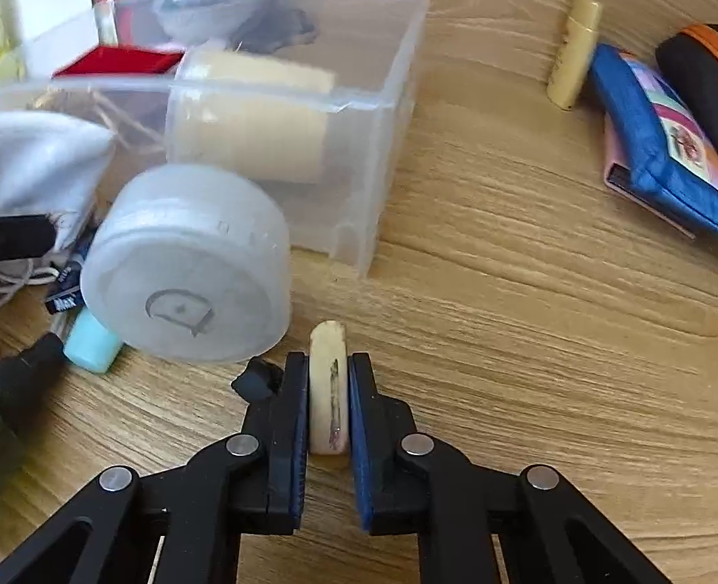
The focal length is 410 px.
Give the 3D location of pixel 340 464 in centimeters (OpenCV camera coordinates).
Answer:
(-0.5, 5.5, 12.2)

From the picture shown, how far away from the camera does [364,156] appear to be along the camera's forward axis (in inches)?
4.75

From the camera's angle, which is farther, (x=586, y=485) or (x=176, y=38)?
(x=176, y=38)

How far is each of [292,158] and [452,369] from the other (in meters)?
0.094

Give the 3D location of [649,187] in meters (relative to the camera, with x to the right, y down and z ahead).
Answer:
(0.159, -0.052, 0.174)

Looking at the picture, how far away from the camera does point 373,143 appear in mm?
116

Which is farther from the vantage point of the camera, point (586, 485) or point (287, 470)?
point (586, 485)

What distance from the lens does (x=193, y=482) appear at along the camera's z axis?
0.066 metres

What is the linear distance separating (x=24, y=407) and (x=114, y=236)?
81mm

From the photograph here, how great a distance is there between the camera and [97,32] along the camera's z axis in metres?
0.223

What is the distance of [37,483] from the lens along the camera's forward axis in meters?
0.098

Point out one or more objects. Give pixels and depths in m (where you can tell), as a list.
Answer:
- blue pouch (670, 145)
- wooden desk (526, 355): 0.152 m
- small cream-coloured block (327, 389): 0.118 m
- round frosted lid (188, 270): 0.099 m
- small yellow tube (574, 49): 0.245 m

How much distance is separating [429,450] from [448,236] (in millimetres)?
124

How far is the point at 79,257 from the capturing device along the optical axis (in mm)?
141

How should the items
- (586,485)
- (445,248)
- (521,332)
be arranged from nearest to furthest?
(586,485), (521,332), (445,248)

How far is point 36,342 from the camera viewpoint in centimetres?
11.7

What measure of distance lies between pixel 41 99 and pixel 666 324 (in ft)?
1.046

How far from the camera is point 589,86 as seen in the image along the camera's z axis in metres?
0.277
